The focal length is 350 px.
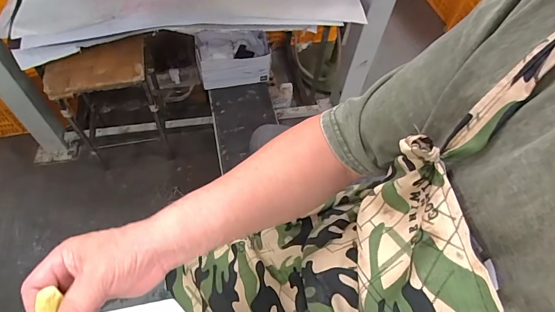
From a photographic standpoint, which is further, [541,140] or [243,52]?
[243,52]

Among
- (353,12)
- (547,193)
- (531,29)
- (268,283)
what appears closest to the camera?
(547,193)

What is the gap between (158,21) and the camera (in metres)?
1.06

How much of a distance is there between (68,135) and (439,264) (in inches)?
68.24

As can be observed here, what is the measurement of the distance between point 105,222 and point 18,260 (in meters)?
0.35

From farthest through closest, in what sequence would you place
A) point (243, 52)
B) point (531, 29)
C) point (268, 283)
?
point (243, 52), point (268, 283), point (531, 29)

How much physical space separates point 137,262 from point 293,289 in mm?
267

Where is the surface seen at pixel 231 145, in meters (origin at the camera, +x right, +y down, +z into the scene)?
(-0.178, -0.040, 1.304)

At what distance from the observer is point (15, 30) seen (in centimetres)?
108.2

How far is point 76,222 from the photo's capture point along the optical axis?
1472 millimetres

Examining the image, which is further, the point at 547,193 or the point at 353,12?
the point at 353,12

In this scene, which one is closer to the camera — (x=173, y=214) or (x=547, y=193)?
(x=547, y=193)

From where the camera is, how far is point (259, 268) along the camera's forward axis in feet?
1.74

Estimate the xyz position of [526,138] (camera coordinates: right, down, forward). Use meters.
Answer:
(0.145, -0.011, 0.220)

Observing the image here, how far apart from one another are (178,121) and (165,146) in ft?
0.45

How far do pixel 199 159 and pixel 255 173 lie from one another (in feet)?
4.26

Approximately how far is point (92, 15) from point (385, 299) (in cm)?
121.2

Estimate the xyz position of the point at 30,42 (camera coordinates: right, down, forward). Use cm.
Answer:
(-80.3, -36.8, 104.0)

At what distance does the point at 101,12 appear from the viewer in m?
1.08

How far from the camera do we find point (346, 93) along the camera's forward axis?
157.8 centimetres

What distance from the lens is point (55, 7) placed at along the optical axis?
1.14m

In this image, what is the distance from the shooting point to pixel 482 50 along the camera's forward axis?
254 millimetres

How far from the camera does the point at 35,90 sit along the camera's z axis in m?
1.35
